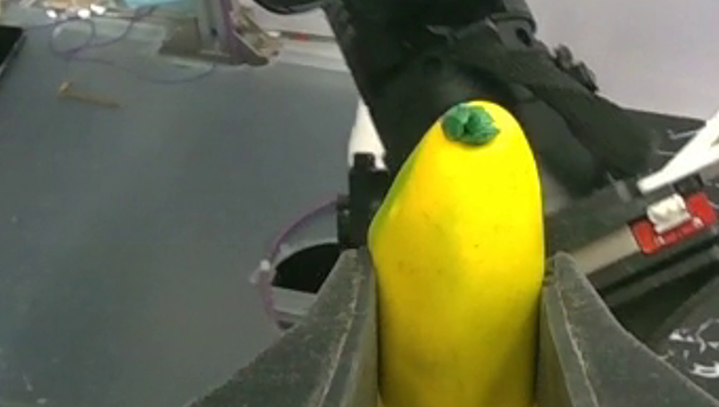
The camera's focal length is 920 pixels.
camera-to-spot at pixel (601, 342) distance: 10.1 centimetres.
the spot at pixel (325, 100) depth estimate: 83.4 centimetres.
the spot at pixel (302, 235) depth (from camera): 71.3 centimetres.
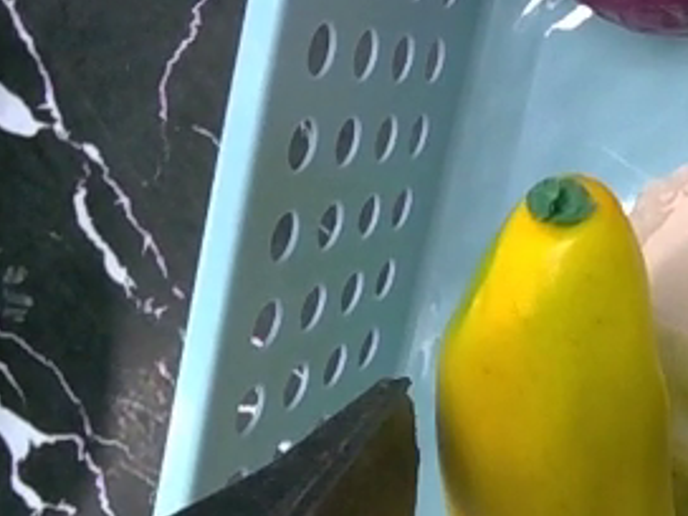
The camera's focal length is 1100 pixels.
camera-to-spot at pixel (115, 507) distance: 28.7 centimetres.
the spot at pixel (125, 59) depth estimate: 26.7 centimetres.
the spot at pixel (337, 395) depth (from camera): 22.2 centimetres.
